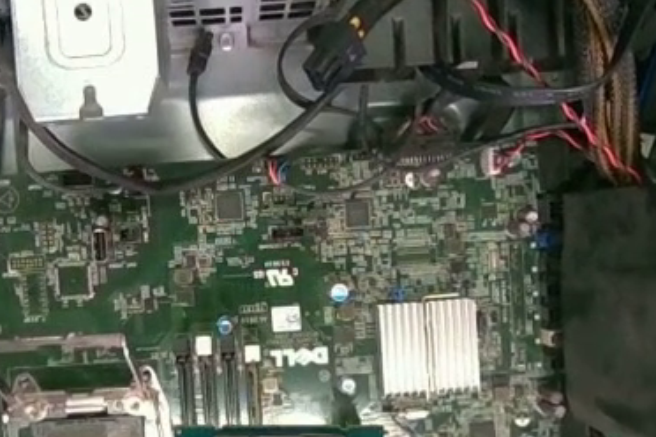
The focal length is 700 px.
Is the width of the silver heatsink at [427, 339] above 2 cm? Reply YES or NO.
YES

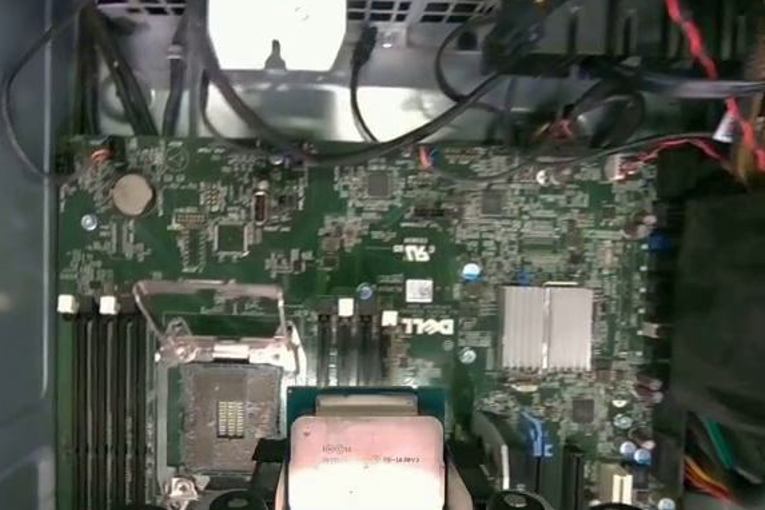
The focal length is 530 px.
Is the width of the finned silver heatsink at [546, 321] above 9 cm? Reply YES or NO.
NO

